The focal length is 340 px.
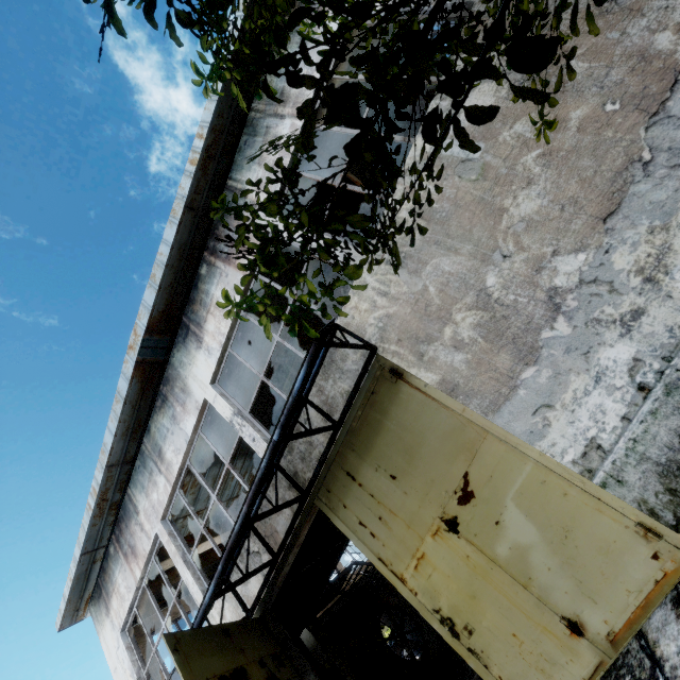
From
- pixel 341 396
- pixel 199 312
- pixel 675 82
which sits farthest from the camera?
pixel 199 312

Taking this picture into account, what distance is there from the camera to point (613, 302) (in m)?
3.72

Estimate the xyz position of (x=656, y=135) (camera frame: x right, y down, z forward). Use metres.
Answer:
(3.35, -2.17, 3.60)

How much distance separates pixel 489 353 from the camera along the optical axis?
4.43 meters

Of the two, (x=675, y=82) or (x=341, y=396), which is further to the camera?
(x=341, y=396)

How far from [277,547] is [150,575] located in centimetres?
621

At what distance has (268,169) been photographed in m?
3.14

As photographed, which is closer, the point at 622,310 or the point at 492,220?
the point at 622,310

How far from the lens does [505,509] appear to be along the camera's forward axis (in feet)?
13.7

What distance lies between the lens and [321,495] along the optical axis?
5820 millimetres

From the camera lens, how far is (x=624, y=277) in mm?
3682

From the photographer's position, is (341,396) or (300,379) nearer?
(300,379)

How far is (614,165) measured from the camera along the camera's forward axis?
12.4ft

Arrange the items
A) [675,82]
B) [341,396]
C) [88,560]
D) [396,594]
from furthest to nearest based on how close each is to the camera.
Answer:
[396,594], [88,560], [341,396], [675,82]

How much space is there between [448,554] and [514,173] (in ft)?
16.6

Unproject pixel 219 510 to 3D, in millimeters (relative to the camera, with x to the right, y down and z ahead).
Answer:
(-4916, 6951, 13859)

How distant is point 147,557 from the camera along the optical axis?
9.08 m

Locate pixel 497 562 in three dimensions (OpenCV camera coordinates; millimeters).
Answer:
(1947, 2747, 4195)

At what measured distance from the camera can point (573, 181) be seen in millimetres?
4008

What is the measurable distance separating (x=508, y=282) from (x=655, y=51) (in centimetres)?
275

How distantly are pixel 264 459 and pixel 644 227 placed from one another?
519cm

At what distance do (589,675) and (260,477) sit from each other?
13.8ft

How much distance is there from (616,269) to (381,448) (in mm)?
3724
